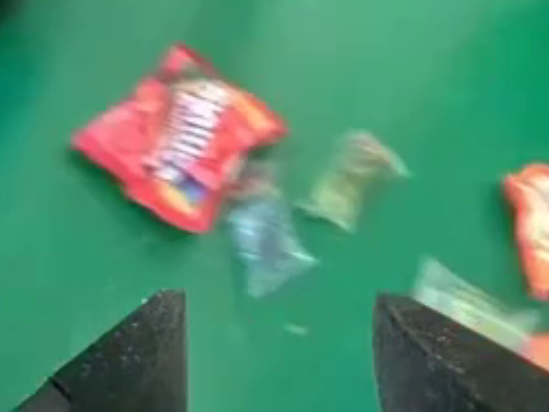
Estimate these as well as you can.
The breadth of the orange-red candy wrapper @ (x=175, y=136) is about 2.7 inches.
The distance between the lens and the orange-red candy wrapper @ (x=175, y=136) is 14.4 inches.
